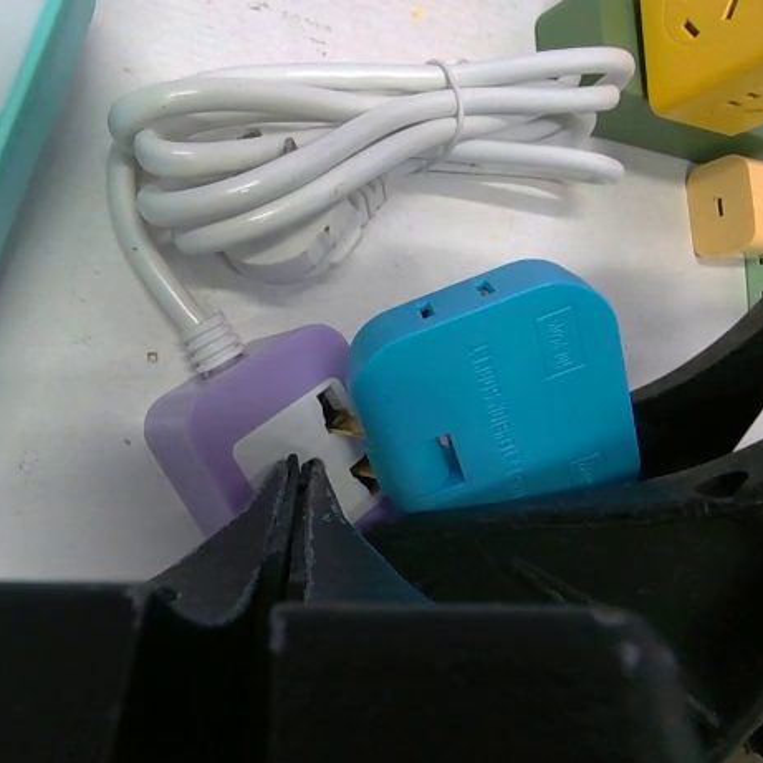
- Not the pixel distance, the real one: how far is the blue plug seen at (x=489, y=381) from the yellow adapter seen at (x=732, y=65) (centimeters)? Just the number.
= 16.3
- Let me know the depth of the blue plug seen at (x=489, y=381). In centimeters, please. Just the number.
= 12.9
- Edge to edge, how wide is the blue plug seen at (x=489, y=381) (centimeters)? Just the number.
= 5.4
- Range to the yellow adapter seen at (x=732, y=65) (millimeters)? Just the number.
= 206
